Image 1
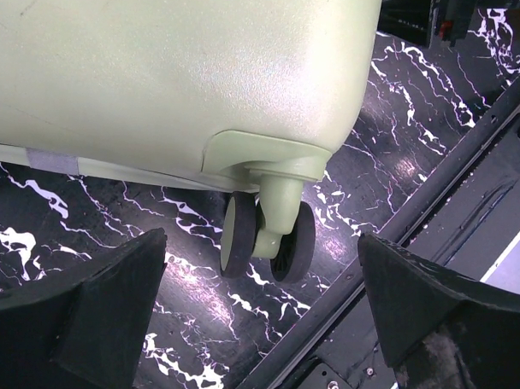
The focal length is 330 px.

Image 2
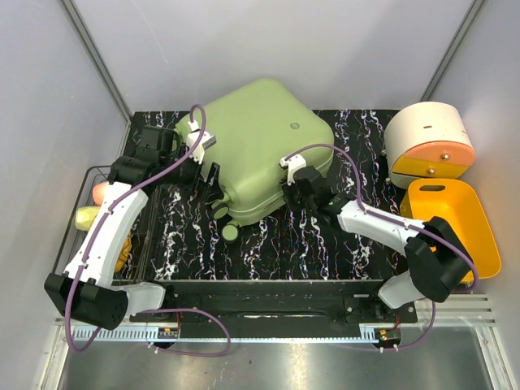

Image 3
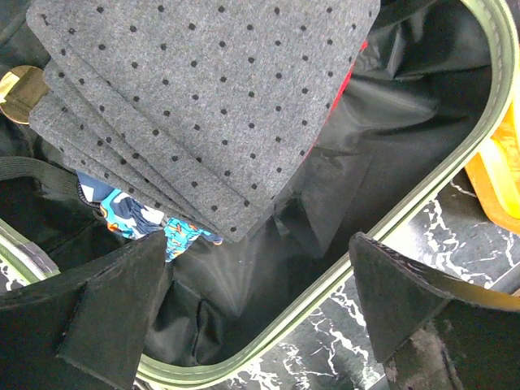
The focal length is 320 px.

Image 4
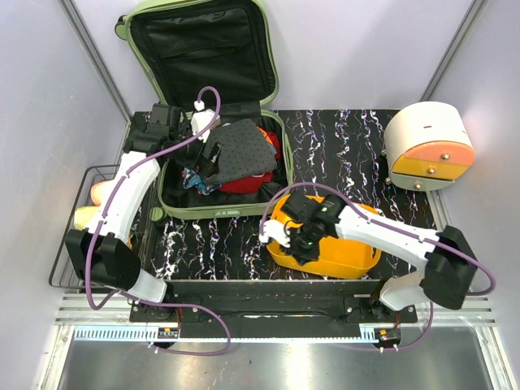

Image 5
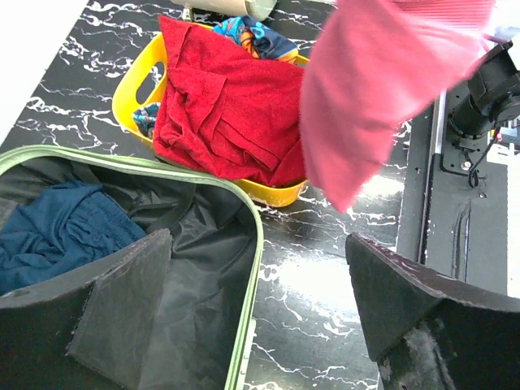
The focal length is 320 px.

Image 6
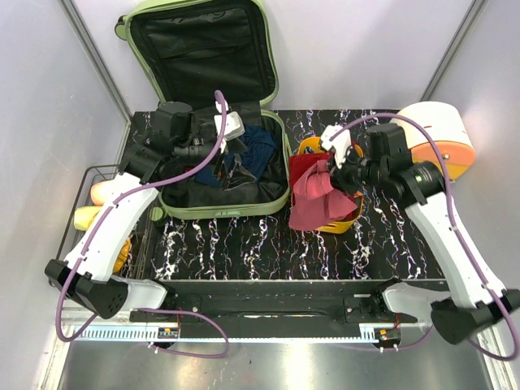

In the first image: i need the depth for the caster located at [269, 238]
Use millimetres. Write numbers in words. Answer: one hundred ninety-nine millimetres
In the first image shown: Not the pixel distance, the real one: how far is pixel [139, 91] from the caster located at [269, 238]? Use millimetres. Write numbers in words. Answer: one hundred six millimetres
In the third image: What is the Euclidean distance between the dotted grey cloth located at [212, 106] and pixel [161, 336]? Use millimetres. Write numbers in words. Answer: two hundred twelve millimetres
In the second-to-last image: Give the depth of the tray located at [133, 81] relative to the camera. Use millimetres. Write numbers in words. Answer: four hundred seventy-four millimetres
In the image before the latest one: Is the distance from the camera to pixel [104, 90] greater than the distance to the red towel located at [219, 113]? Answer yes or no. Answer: yes
